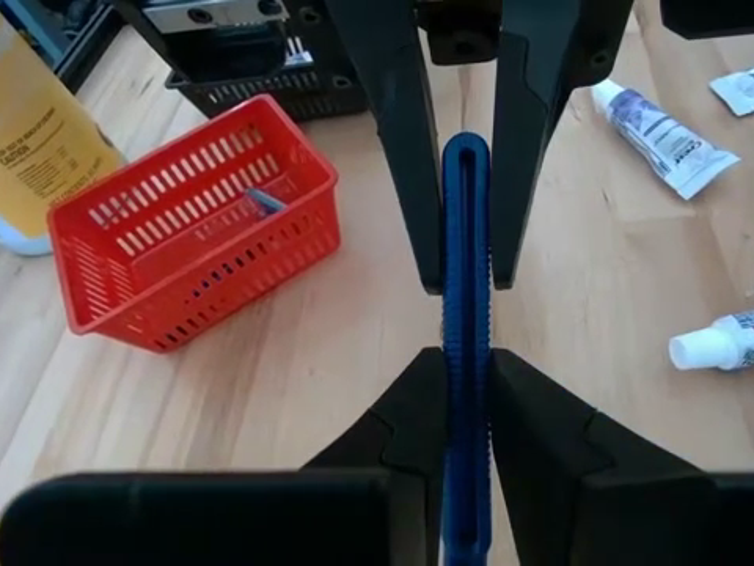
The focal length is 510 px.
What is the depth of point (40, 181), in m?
0.331
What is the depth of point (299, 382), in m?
0.270
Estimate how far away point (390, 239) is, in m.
0.316
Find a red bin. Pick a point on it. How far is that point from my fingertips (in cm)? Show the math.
Where the fingertips would meet: pixel (469, 377), depth ~ 11.0 cm
Red bin: pixel (175, 250), depth ~ 34.1 cm
Forward = object depth - fingertip depth = 34.1 - 11.0 = 23.1 cm
Right of the fingertips ~ -17.6 cm
Down from the fingertips ~ -4.4 cm
Distance = sqrt(forward**2 + right**2 + down**2) = sqrt(23.1**2 + (-17.6)**2 + (-4.4)**2) = 29.4 cm
